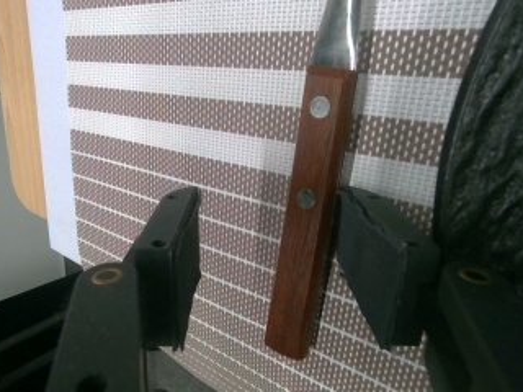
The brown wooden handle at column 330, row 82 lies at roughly 9.5cm from the camera.
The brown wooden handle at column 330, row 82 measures 1.3cm across.
